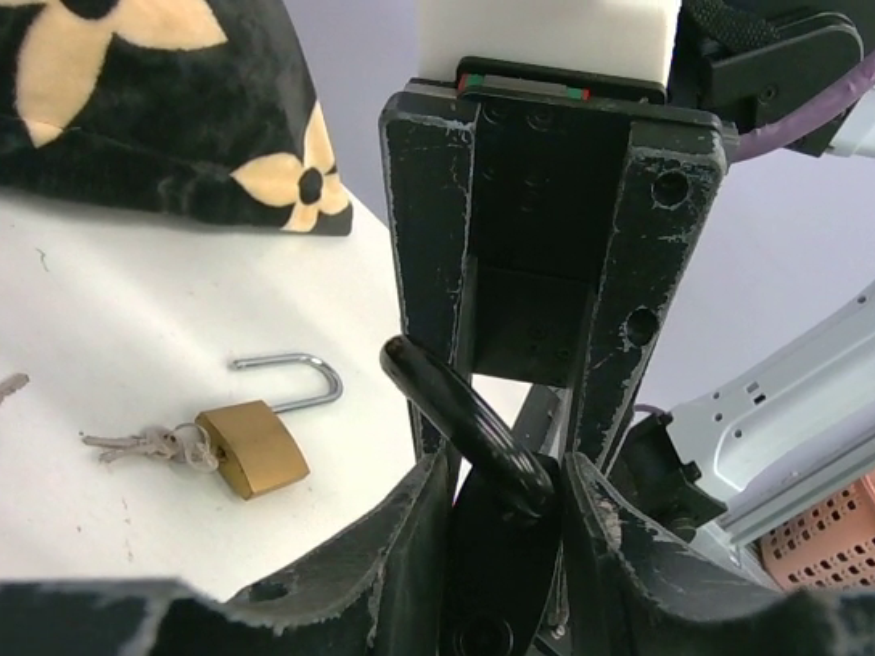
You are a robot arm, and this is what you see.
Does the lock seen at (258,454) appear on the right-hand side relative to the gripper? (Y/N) N
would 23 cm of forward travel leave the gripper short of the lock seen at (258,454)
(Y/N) N
